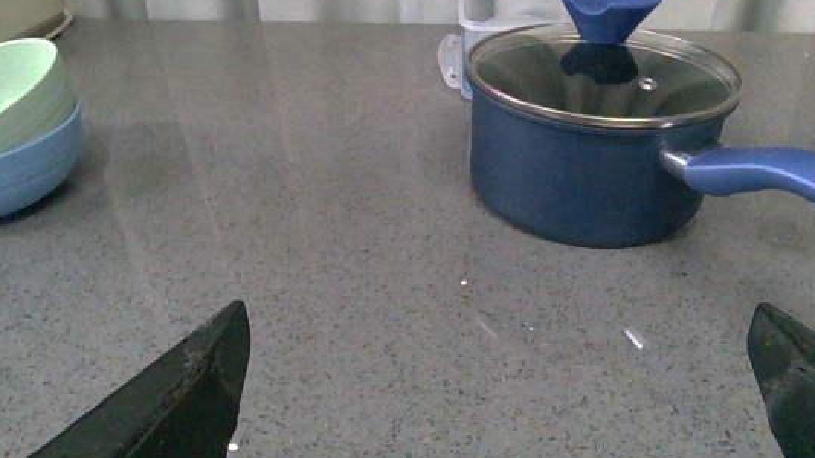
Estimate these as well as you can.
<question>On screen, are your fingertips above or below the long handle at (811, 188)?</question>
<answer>below</answer>
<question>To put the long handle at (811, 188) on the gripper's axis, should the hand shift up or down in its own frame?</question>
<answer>down</answer>
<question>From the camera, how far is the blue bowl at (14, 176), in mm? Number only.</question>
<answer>369</answer>
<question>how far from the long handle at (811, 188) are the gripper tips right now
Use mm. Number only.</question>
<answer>224</answer>
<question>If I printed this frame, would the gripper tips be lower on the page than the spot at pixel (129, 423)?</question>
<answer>no</answer>
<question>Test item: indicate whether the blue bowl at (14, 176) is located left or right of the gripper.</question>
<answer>left</answer>
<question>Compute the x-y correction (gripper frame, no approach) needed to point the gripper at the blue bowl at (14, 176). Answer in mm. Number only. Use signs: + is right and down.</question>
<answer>-268, 112</answer>
